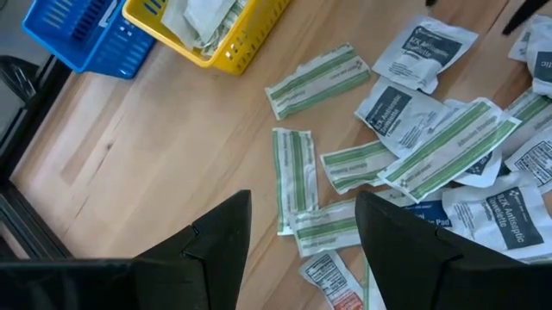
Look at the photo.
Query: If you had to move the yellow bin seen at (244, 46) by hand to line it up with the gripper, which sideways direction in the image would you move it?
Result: Right
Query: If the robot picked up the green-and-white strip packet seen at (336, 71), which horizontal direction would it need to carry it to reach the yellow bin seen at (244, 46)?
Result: Left
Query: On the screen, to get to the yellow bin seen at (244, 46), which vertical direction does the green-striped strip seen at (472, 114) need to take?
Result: Up
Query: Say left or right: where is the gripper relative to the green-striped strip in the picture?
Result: Left
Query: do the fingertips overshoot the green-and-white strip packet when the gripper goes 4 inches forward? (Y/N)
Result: N
